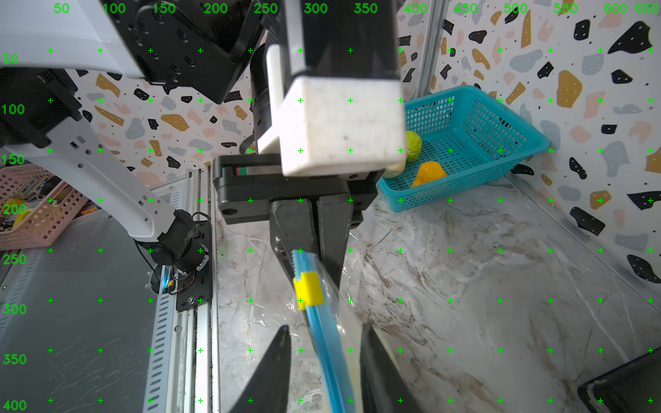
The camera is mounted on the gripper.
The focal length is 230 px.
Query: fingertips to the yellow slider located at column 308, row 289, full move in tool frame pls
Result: Shift 9 millimetres left, 7 millimetres up and 18 millimetres forward.
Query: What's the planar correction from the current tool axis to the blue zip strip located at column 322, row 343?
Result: Needs 2 millimetres left and 8 millimetres down to point at the blue zip strip located at column 322, row 343.
